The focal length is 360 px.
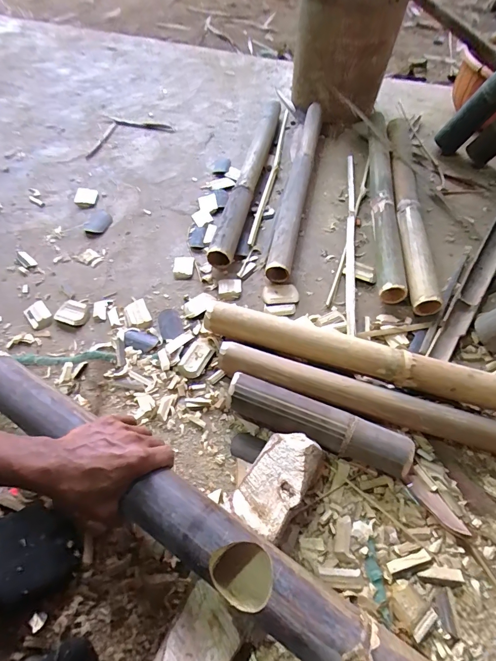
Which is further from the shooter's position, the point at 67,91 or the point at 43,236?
the point at 67,91

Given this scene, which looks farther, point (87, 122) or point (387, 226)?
point (87, 122)

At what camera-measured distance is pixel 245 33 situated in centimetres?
176.4

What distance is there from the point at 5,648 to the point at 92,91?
128.1 centimetres

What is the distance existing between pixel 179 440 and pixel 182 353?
0.463ft

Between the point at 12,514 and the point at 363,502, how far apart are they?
46.4 cm

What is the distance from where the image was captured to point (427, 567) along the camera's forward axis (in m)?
0.455

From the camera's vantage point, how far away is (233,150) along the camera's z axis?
3.136ft

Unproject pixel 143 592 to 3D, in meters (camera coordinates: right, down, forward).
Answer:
(-0.126, 0.318, 0.436)

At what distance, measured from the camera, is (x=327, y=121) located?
99.5 cm

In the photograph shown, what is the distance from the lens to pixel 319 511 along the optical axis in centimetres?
48.2

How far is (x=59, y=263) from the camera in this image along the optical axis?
0.731 metres

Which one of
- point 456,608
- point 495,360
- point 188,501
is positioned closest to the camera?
point 188,501

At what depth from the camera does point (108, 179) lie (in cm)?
88.3

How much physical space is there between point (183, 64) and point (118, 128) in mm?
422

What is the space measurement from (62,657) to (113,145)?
3.366 ft

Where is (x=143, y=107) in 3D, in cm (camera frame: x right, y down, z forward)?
(-29.8, -63.9, 103.4)

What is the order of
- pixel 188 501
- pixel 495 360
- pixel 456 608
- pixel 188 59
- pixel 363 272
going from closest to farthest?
pixel 188 501
pixel 456 608
pixel 495 360
pixel 363 272
pixel 188 59

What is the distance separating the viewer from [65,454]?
0.380 meters

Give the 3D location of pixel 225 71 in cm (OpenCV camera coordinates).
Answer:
(-7.3, -85.5, 118.8)

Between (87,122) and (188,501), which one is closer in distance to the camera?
(188,501)

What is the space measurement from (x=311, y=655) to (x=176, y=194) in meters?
0.854

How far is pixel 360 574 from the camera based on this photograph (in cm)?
45.2
